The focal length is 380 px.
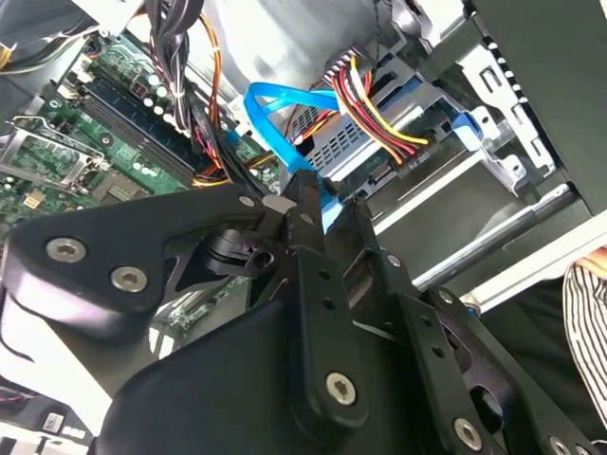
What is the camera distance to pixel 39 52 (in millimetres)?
267

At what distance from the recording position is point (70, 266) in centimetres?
6.4

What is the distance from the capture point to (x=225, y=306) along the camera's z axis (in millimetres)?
424

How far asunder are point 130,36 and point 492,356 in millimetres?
302

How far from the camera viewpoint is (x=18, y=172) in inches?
11.81

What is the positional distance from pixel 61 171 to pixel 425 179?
303mm

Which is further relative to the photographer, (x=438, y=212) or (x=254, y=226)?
(x=438, y=212)

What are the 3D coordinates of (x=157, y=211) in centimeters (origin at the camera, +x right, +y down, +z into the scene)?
(-3.3, -0.3, 8.7)

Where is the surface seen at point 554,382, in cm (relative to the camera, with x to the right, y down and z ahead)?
(48.2, 29.9, 70.9)

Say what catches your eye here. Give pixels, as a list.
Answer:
- light-blue cable (285,94)

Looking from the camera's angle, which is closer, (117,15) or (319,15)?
(117,15)

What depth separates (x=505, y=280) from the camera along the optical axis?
482 millimetres

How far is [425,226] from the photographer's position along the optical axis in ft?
0.894

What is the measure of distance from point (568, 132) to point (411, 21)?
0.112m

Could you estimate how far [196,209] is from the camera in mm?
95

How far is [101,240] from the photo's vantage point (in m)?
0.072

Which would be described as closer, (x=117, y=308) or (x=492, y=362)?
(x=117, y=308)

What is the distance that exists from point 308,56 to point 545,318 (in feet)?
2.347
